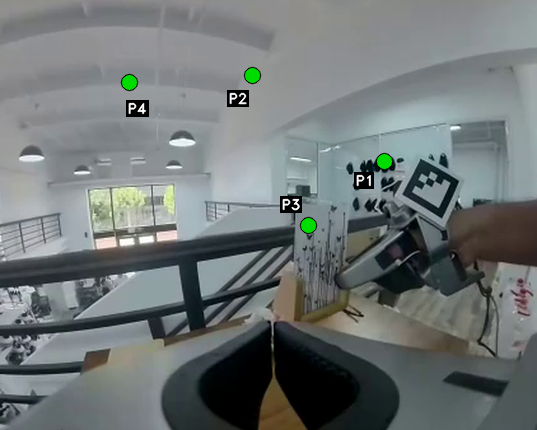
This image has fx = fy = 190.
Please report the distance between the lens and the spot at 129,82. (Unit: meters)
2.87 metres
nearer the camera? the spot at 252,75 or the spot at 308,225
the spot at 308,225
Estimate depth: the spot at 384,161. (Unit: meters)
3.36 metres
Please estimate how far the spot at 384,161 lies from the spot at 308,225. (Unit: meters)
3.99 metres
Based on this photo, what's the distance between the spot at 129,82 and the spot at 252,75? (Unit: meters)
2.44 metres
